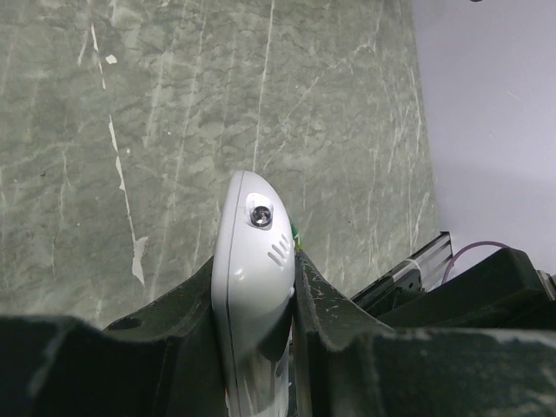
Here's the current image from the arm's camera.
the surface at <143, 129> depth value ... 10.4 inches
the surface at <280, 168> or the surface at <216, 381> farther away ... the surface at <280, 168>
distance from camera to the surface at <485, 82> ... 25.3 inches
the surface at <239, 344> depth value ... 4.0 inches
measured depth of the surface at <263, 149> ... 14.0 inches
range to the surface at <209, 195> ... 12.0 inches
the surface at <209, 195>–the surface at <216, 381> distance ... 8.5 inches
